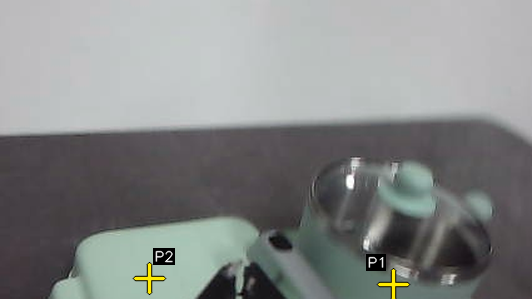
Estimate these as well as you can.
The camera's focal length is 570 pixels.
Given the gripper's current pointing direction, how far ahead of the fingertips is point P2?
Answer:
~271 millimeters
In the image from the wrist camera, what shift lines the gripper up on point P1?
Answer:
right by 114 millimeters / down by 176 millimeters
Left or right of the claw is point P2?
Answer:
left
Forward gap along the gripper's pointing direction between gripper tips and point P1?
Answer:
~260 millimeters
